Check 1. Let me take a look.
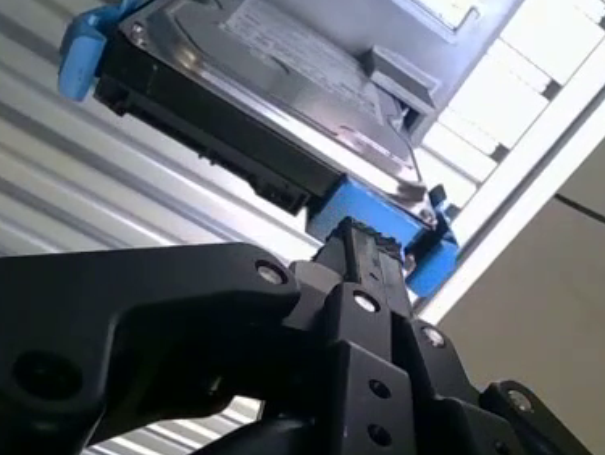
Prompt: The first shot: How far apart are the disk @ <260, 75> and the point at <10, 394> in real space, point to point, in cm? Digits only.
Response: 13.3

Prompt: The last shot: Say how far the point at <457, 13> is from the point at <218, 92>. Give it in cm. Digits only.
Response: 15.9

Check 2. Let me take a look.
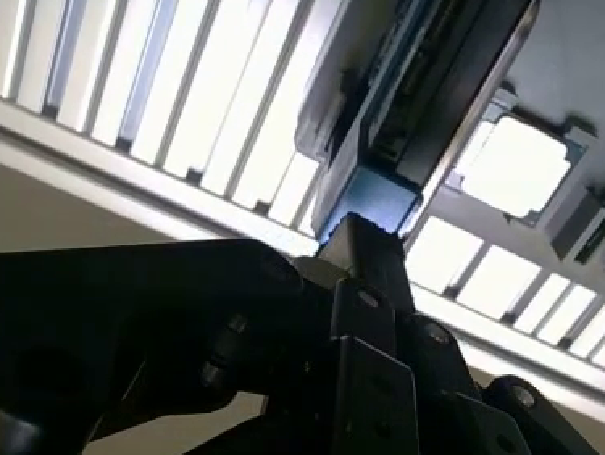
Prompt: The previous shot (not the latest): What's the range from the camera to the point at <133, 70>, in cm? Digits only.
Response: 16.3

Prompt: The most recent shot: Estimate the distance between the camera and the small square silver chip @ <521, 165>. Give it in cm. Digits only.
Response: 30.6

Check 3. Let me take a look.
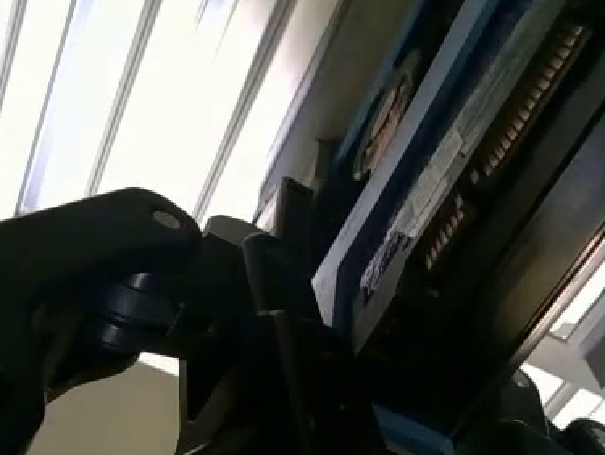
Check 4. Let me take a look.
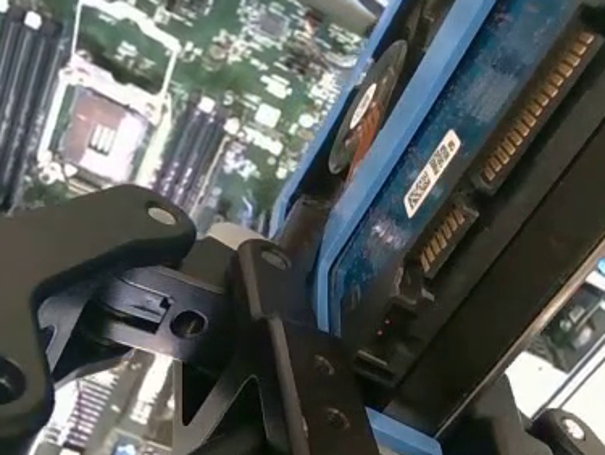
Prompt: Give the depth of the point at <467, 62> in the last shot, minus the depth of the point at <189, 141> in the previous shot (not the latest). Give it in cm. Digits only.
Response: -12.6

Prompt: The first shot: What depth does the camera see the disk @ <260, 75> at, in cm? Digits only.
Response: 18.4

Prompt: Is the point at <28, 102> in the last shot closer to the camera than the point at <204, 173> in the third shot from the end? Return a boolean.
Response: False

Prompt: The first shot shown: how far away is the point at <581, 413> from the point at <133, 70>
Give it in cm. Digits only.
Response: 152.3

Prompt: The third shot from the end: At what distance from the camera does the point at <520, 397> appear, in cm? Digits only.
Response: 11.5

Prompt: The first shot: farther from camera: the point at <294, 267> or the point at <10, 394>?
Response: point at <294, 267>

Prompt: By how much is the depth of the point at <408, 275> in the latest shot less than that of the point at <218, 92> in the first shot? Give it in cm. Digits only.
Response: 6.3

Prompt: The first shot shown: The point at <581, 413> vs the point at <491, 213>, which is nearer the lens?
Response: point at <491, 213>

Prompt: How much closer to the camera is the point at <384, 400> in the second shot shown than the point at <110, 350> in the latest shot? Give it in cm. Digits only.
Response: 2.1

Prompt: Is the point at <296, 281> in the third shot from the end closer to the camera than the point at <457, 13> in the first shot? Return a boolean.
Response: True

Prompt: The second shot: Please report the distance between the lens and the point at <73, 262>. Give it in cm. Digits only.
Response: 9.7

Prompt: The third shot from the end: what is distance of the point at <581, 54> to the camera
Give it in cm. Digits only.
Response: 29.2

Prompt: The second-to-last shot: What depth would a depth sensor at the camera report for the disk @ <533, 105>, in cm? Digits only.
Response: 9.7

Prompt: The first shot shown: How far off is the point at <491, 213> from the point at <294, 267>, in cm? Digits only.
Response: 24.5

